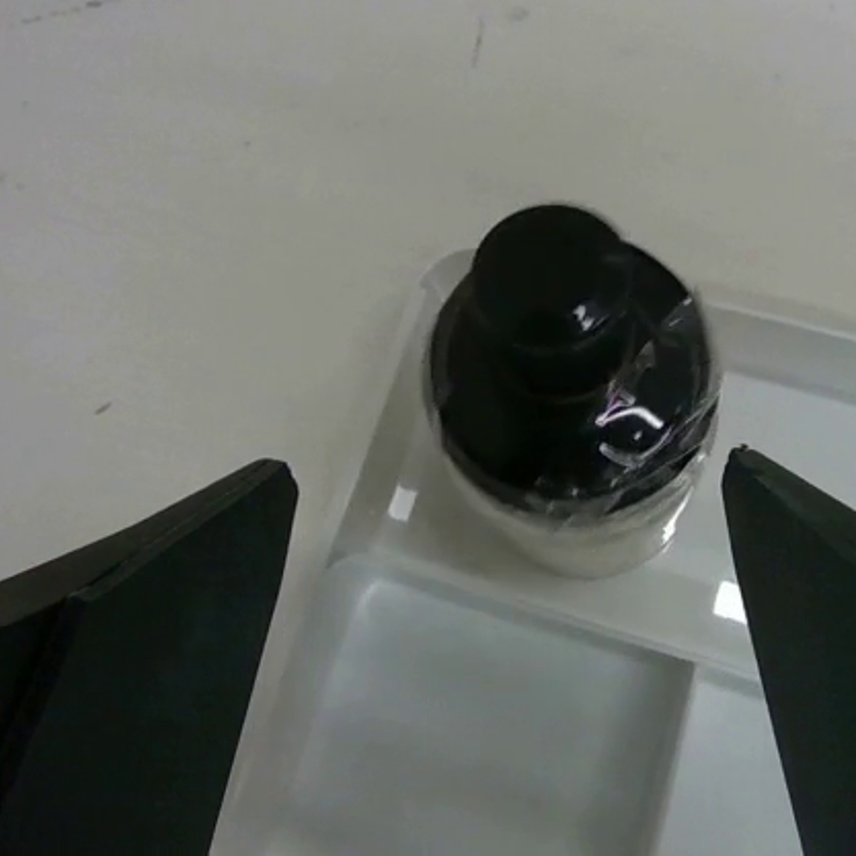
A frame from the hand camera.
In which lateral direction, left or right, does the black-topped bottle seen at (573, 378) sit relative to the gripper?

right

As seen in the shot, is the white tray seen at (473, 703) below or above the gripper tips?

below

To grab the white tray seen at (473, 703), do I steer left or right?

left

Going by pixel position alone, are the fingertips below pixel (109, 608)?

no

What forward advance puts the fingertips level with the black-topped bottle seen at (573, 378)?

0.2 in

